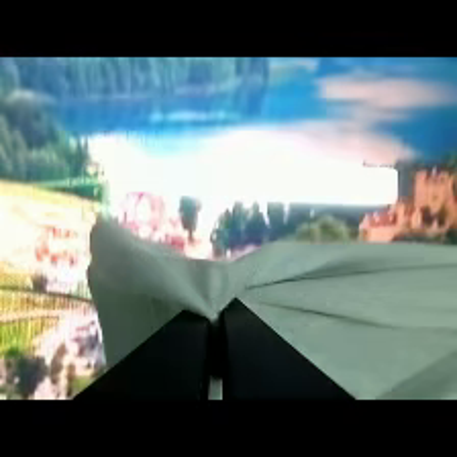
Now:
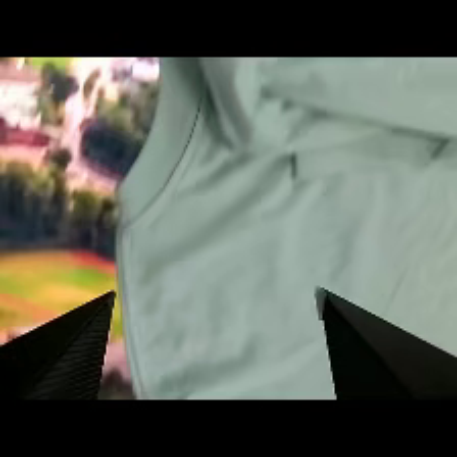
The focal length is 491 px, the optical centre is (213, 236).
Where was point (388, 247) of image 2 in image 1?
out of view
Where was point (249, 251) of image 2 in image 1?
out of view
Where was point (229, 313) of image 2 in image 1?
out of view
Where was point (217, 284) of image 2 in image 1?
out of view
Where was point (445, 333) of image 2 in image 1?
out of view
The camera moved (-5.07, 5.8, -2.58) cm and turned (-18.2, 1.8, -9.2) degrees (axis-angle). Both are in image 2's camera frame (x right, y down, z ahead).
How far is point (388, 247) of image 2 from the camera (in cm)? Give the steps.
In image 1: out of view, so can't triangulate
Depth by eye ≈ 36.2 cm
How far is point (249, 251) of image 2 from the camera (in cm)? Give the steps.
In image 1: out of view, so can't triangulate
Depth by eye ≈ 34.1 cm
